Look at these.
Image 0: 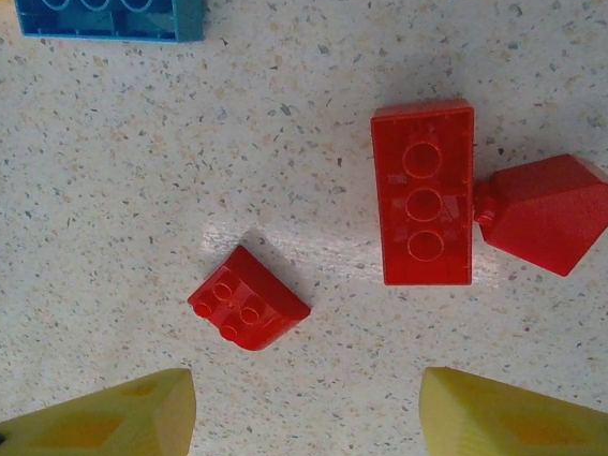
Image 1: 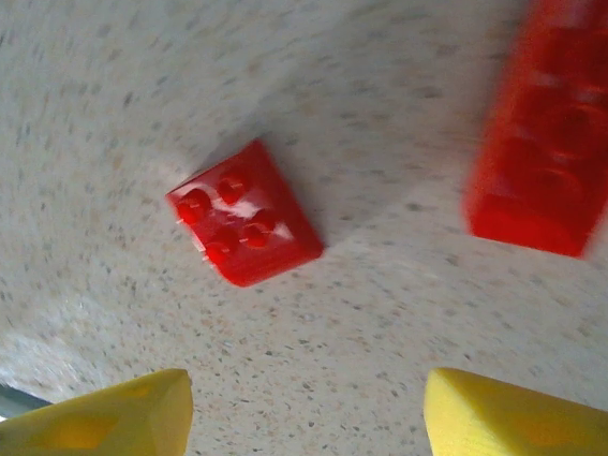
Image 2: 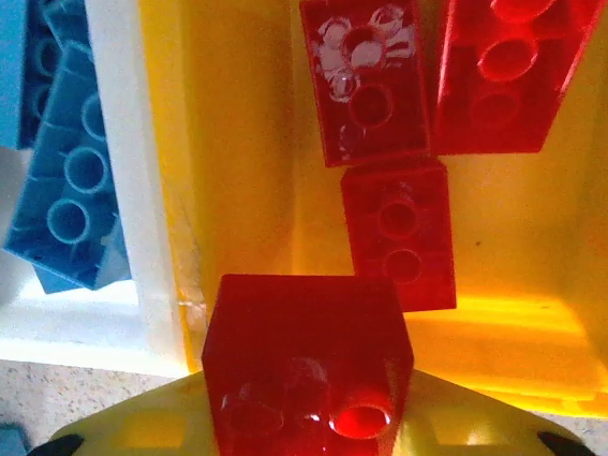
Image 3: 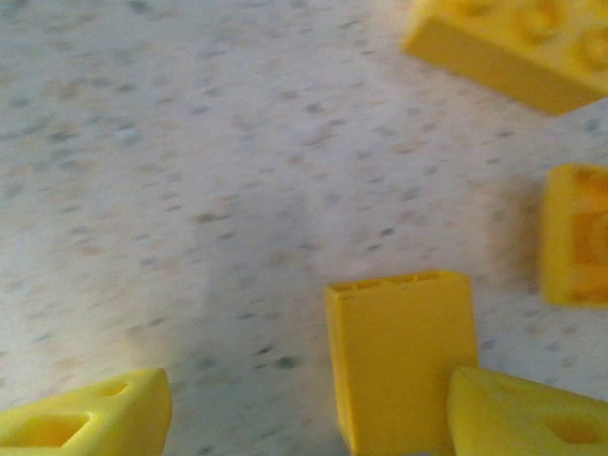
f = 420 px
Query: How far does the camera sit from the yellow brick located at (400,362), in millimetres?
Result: 93 millimetres
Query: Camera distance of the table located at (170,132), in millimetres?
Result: 103 millimetres
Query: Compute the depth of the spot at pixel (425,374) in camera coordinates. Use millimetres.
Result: 93 millimetres
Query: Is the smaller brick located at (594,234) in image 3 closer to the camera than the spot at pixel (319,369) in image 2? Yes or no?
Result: No
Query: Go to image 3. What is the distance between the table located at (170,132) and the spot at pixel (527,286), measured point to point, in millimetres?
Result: 101 millimetres
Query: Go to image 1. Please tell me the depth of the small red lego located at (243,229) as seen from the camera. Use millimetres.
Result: 131 millimetres
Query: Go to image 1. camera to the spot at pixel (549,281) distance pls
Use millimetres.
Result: 143 millimetres
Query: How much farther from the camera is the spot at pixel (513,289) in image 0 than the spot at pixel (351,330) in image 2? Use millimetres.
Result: 105 millimetres
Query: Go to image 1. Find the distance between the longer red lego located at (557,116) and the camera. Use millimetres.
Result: 100 millimetres
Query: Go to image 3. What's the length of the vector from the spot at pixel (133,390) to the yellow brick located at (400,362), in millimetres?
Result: 55 millimetres
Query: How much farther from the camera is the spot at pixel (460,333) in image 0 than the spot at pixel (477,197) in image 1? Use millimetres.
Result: 72 millimetres
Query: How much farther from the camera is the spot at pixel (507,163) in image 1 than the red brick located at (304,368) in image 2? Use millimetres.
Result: 40 millimetres
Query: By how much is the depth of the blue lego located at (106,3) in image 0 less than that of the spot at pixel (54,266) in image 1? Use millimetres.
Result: 45 millimetres
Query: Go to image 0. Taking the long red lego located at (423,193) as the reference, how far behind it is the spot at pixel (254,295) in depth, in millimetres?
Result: 40 millimetres
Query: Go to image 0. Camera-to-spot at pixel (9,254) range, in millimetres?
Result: 238 millimetres
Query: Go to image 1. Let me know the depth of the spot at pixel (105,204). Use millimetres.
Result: 165 millimetres
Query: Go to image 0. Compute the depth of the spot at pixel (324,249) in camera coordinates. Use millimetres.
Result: 188 millimetres
